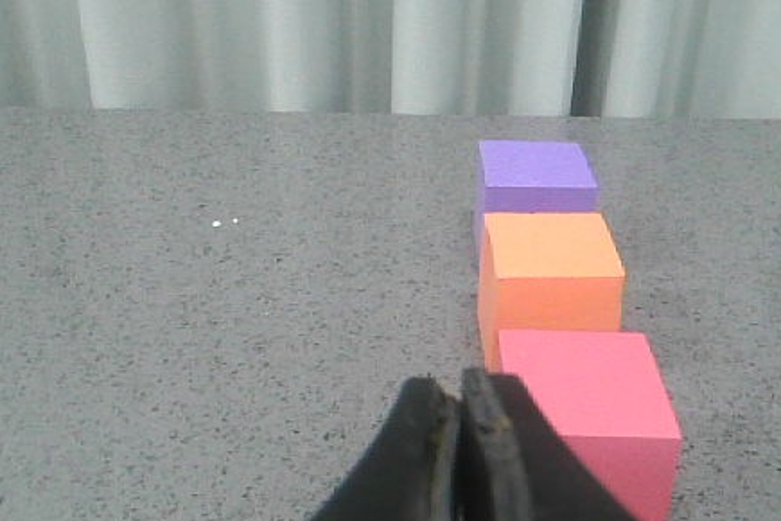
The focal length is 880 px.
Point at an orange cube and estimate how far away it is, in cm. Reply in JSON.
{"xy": [553, 273], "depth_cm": 39.2}
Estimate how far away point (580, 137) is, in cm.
68.3
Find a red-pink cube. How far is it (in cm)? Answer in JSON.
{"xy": [596, 388], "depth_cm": 32.7}
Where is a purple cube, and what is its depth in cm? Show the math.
Position in the image: (525, 175)
Edges: (478, 194), (596, 194)
Size in pixels = 596 - 478 = 118 px
True size ≈ 6.4 cm
Depth = focal length · true size / size in pixels = 880 · 6.4 / 118 = 47.7 cm
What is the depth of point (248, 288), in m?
0.483
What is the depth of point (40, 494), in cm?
35.1
